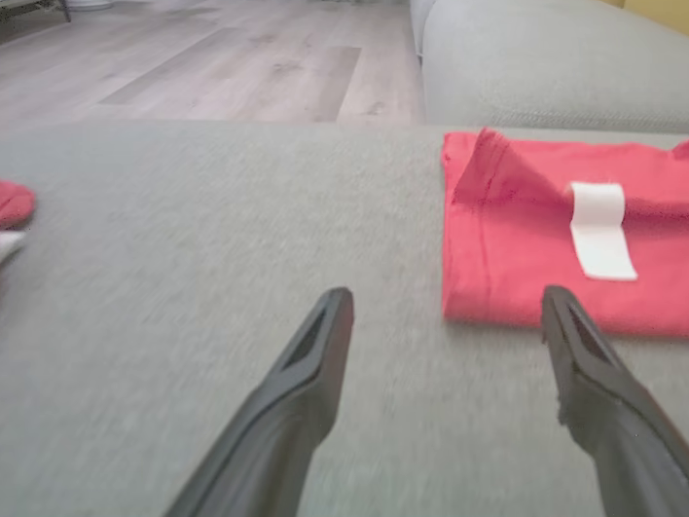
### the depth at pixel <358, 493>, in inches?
5.7 in

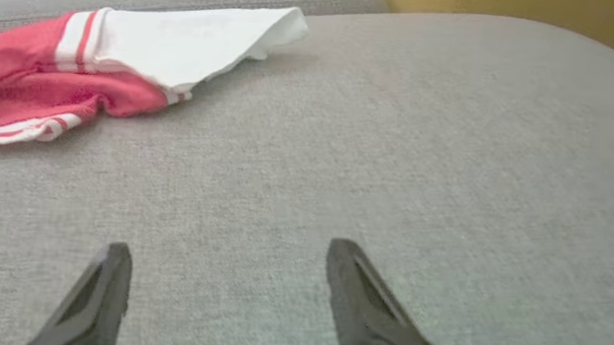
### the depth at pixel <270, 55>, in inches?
12.0 in

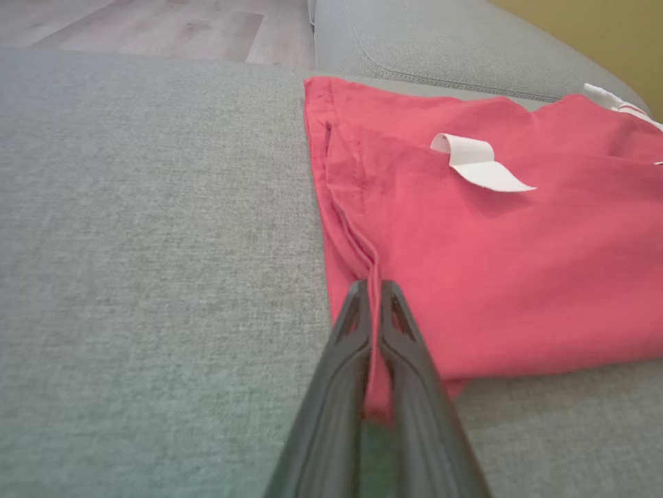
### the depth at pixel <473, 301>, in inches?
4.2 in

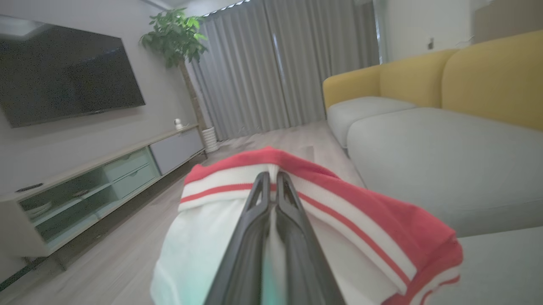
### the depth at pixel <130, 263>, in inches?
43.2 in

